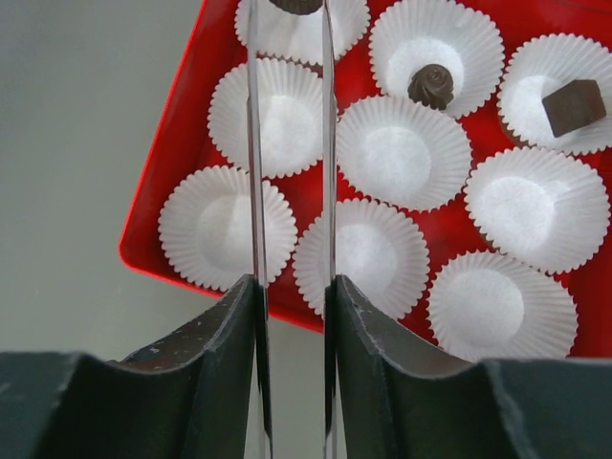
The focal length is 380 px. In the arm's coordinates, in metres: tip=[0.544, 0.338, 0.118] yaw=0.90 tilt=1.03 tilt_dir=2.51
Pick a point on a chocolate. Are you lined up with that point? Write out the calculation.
Chocolate: pixel (575, 105)
Going straight down, the gripper lands at: (304, 285)
Offset right in the picture ≈ 0.156 m
Offset up in the picture ≈ 0.104 m
Picture right, in the arm's axes = (cos(yaw), sin(yaw)) = (cos(0.90), sin(0.90)) = (0.622, 0.783)
Picture up, in the arm's axes = (-sin(yaw), cos(yaw)) = (-0.783, 0.622)
Move = offset right · picture right + offset up · picture up = 0.156 · (0.622, 0.783) + 0.104 · (-0.783, 0.622) = (0.016, 0.187) m
Goal = tip + move = (0.544, 0.338) + (0.016, 0.187) = (0.560, 0.525) m
Length of the move = √(0.016² + 0.187²) = 0.188 m
Lined up (within 0.02 m)? 0.188 ≥ 0.02, so no
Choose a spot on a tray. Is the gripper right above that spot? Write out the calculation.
Tray: pixel (184, 148)
Going straight down, the gripper lands at: (304, 285)
Offset right in the picture ≈ -0.069 m
Offset up in the picture ≈ 0.078 m
Picture right, in the arm's axes = (cos(yaw), sin(yaw)) = (cos(0.90), sin(0.90)) = (0.622, 0.783)
Picture up, in the arm's axes = (-sin(yaw), cos(yaw)) = (-0.783, 0.622)
Move = offset right · picture right + offset up · picture up = -0.069 · (0.622, 0.783) + 0.078 · (-0.783, 0.622) = (-0.104, -0.006) m
Goal = tip + move = (0.544, 0.338) + (-0.104, -0.006) = (0.440, 0.332) m
Length of the move = √((-0.104)² + (-0.006)²) = 0.104 m
Lined up (within 0.02 m)? 0.104 ≥ 0.02, so no
